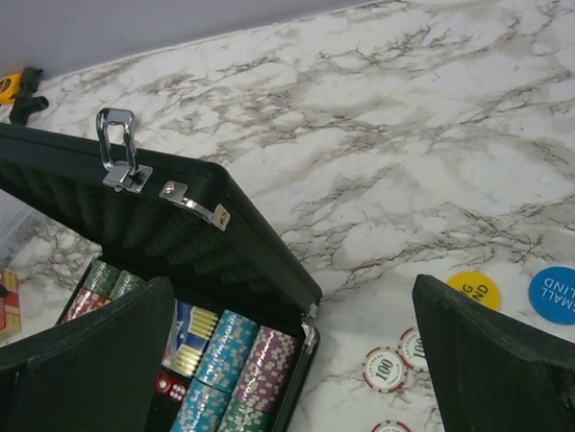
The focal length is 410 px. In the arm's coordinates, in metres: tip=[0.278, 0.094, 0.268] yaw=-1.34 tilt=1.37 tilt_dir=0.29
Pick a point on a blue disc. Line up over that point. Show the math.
Blue disc: pixel (561, 294)
Where the gripper would land: (390, 382)
Gap right in the picture ~ 0.153 m
Gap up in the picture ~ 0.061 m
Picture right, in the arm's axes = (cos(yaw), sin(yaw)) = (cos(-1.34), sin(-1.34)) = (0.229, -0.973)
Picture up, in the arm's axes = (-sin(yaw), cos(yaw)) = (0.973, 0.229)
Move = gap right * picture right + gap up * picture up = 0.153 * (0.229, -0.973) + 0.061 * (0.973, 0.229) = (0.094, -0.135) m
New position = tip + move = (0.278, 0.094) + (0.094, -0.135) = (0.372, -0.041) m
Distance to move = sqrt(0.094**2 + (-0.135)**2) = 0.165 m
Already lined up (within 0.02 m)? 0.165 >= 0.02, so no
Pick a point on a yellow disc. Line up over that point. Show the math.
Yellow disc: pixel (474, 284)
Where the gripper would land: (390, 382)
Gap right in the picture ~ 0.085 m
Gap up in the picture ~ 0.080 m
Picture right, in the arm's axes = (cos(yaw), sin(yaw)) = (cos(-1.34), sin(-1.34)) = (0.229, -0.973)
Picture up, in the arm's axes = (-sin(yaw), cos(yaw)) = (0.973, 0.229)
Move = gap right * picture right + gap up * picture up = 0.085 * (0.229, -0.973) + 0.080 * (0.973, 0.229) = (0.097, -0.064) m
New position = tip + move = (0.278, 0.094) + (0.097, -0.064) = (0.375, 0.030) m
Distance to move = sqrt(0.097**2 + (-0.064)**2) = 0.116 m
Already lined up (within 0.02 m)? 0.116 >= 0.02, so no
